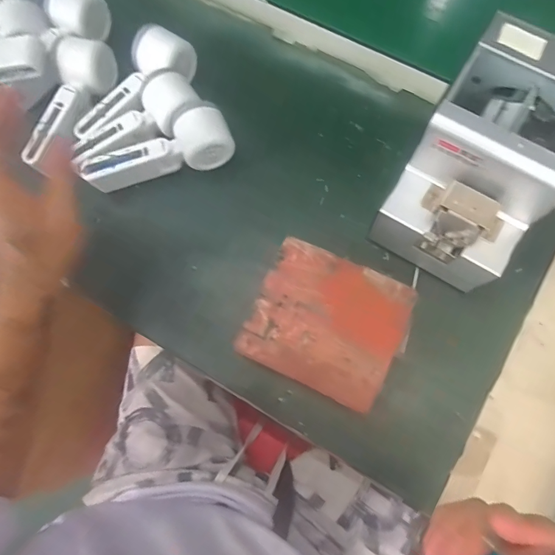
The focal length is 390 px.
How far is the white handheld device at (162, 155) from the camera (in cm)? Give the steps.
Endpoints: (94, 187), (226, 124)
Actual size ≈ 16.3 cm
Size in the image = √((226 − 94)² + (187 − 124)²) = 146 px
Depth = focal length × actual size ÷ size in the image = 390 × 16.3 ÷ 146 = 43.5 cm
